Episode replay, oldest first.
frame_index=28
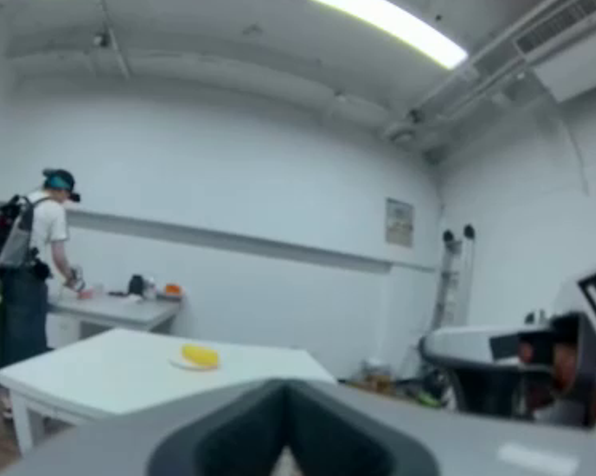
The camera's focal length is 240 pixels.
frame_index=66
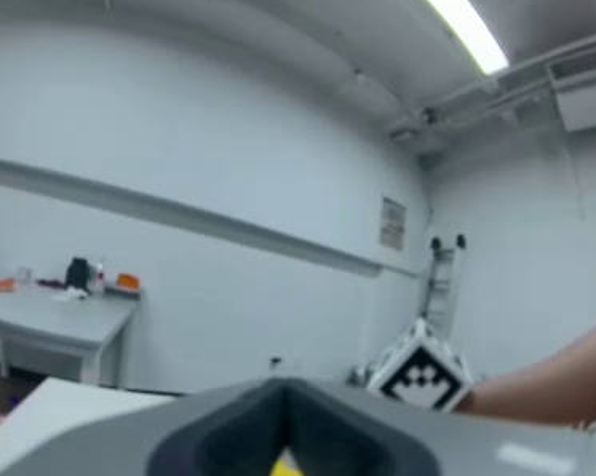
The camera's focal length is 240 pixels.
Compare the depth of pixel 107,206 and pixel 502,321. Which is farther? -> pixel 502,321
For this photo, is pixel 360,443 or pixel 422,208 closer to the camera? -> pixel 360,443
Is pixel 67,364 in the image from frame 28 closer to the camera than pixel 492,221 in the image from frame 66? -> yes
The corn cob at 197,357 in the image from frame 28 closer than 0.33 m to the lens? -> no
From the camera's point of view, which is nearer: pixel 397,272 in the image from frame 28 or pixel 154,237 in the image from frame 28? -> pixel 154,237 in the image from frame 28
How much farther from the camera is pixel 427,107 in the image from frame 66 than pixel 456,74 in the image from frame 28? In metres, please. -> 0.36
